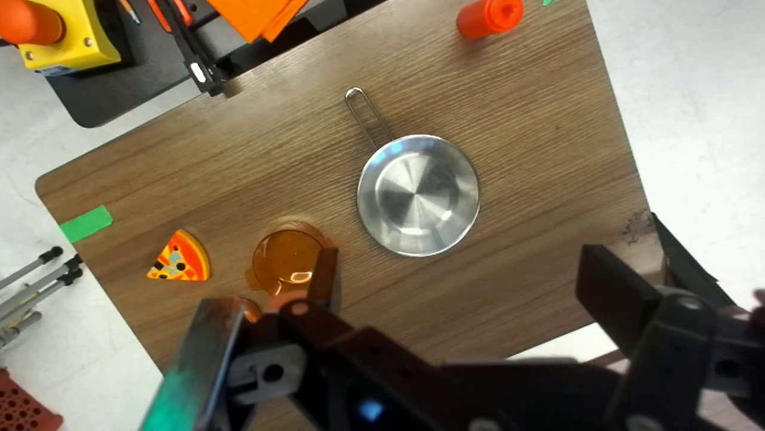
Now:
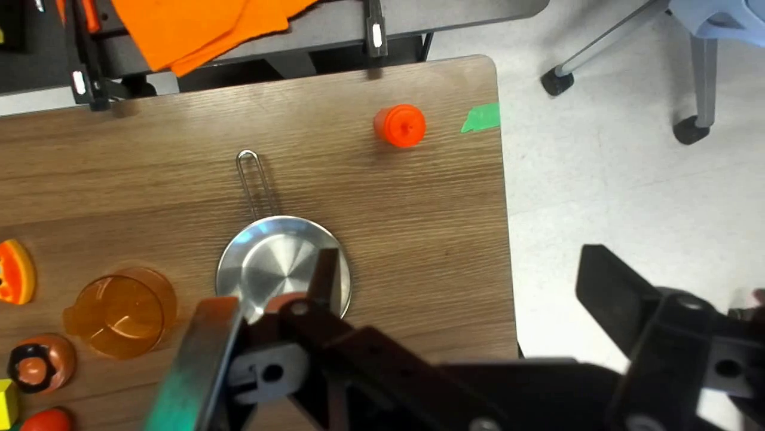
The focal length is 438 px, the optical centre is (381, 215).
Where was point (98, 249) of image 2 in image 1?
[250, 218]
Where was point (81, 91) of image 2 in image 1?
[202, 79]
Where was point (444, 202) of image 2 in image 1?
[542, 79]
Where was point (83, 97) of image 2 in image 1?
[205, 84]
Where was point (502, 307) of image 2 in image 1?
[623, 162]
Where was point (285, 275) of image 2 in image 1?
[414, 192]
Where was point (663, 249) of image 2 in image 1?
[746, 78]
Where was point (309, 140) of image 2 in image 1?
[401, 61]
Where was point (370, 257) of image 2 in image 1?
[486, 153]
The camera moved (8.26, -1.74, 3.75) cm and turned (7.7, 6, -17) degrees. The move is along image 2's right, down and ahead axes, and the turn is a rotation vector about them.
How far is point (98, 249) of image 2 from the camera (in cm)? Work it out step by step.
Same point in image 1: (250, 218)
Lens distortion: small
Without the rotation = (250, 218) rotated by (-7.7, -6, 17) degrees = (194, 230)
Parallax in x = 194 - 98 = 96 px
Pixels from centre = 194 - 381 = -187 px
Depth = (focal length * move right - pixels from centre * move ahead) / parallax = (438 * 8.26 - (-187) * 3.75) / 96 = (3617.88 - (-701.25)) / 96 = 4319.13 / 96 = 45.0 cm
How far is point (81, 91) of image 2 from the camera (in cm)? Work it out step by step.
Same point in image 1: (202, 79)
Lens distortion: small
Without the rotation = (202, 79) rotated by (-7.7, -6, 17) degrees = (195, 83)
Parallax in x = 195 - 81 = 114 px
Pixels from centre = 195 - 381 = -186 px
Depth = (focal length * move right - pixels from centre * move ahead) / parallax = (438 * 8.26 - (-186) * 3.75) / 114 = (3617.88 - (-697.5)) / 114 = 4315.38 / 114 = 37.9 cm
